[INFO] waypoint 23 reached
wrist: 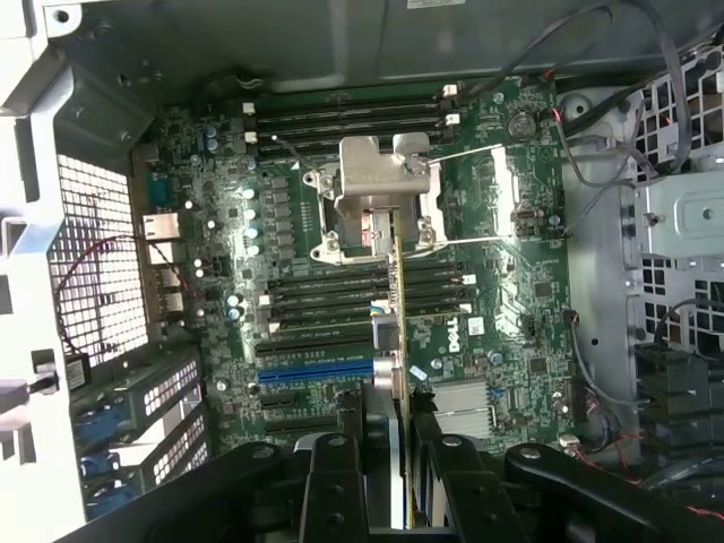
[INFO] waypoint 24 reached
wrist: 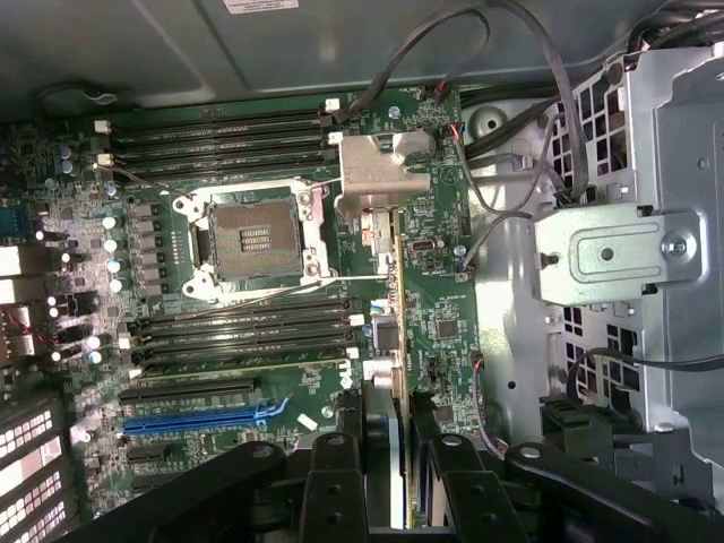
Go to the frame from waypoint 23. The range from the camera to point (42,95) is 19.3 cm.
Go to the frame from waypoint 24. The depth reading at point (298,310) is 29.5 cm.
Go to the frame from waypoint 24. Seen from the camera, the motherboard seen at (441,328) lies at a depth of 30.2 cm.
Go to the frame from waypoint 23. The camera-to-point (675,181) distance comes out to 25.5 cm.
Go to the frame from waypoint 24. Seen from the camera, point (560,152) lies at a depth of 29.2 cm.
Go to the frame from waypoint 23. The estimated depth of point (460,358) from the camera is 34.2 cm.
